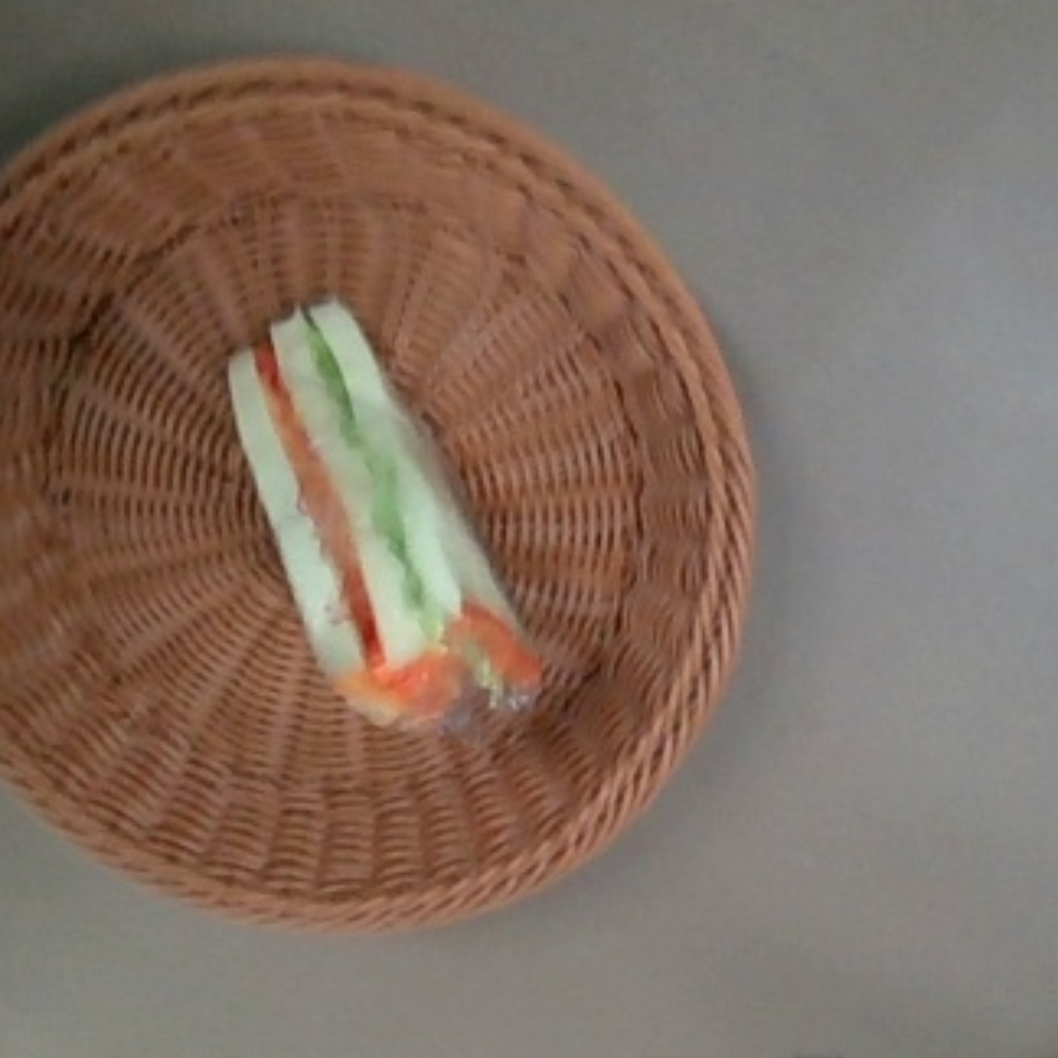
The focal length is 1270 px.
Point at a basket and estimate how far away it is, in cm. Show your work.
Pixel: (106, 733)
Edges: (88, 850), (542, 144)
Apparent size = √((542 − 88)² + (850 − 144)²) = 839 px
Actual size ≈ 28.6 cm
Depth = focal length × actual size ÷ apparent size = 1270 × 28.6 ÷ 839 = 43.3 cm
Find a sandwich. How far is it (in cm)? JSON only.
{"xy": [377, 530], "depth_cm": 36.4}
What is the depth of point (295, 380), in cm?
40.7
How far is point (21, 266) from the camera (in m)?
0.413
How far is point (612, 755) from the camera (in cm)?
44.0
